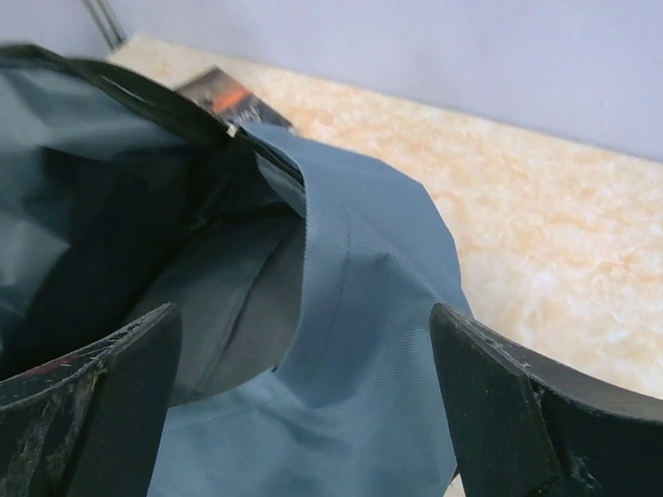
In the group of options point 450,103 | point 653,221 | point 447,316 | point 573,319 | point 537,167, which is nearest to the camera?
point 447,316

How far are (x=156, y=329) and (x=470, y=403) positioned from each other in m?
0.084

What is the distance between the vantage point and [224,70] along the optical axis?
0.755 metres

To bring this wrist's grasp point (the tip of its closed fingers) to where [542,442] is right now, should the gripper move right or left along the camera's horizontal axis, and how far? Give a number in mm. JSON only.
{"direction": "right", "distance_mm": 45}

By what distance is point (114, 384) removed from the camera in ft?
0.308

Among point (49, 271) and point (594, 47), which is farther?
point (594, 47)

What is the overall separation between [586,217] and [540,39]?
0.212 metres

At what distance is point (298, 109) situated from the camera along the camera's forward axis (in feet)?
2.229

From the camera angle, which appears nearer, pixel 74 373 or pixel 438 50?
pixel 74 373

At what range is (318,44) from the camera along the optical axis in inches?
26.39

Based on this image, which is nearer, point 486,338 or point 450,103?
point 486,338

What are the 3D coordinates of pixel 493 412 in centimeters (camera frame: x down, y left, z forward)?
(3.6, -3.5, 9.8)

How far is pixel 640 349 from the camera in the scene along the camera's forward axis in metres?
0.438

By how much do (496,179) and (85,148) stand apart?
47.7 cm

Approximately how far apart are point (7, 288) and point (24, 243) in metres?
0.030

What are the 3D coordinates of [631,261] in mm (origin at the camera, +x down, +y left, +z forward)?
(14, -325, 490)

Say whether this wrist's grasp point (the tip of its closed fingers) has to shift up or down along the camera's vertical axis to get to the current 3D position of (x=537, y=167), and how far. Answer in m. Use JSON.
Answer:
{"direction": "up", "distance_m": 0.125}

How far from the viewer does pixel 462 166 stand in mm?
587

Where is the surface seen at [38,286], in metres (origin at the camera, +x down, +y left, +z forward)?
(0.024, 0.186, 0.277)

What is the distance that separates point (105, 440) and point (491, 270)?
0.467 m

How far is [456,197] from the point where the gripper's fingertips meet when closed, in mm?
451

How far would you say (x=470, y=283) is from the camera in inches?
19.47

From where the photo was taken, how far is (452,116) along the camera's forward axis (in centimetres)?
64.0

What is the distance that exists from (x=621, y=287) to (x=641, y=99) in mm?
221

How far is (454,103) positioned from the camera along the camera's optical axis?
64.2 centimetres

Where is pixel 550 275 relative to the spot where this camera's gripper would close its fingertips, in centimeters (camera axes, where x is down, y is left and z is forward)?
(0.8, -24.5, 34.1)

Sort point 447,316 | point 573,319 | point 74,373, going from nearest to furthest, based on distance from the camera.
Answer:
point 74,373
point 447,316
point 573,319
